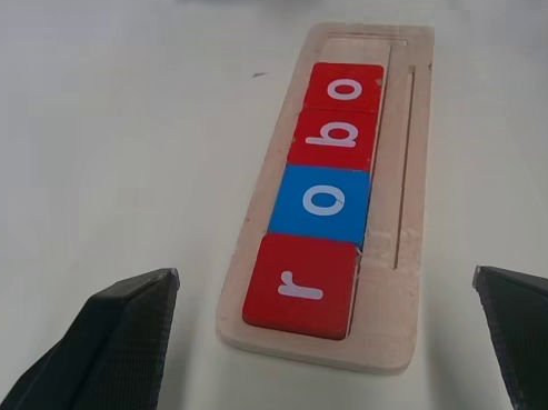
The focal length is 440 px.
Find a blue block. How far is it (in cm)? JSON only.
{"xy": [322, 201], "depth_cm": 15.1}
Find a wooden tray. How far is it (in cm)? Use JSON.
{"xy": [379, 343], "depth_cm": 12.5}
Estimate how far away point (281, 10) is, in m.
0.242
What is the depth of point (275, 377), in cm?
12.8
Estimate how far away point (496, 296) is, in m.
0.095
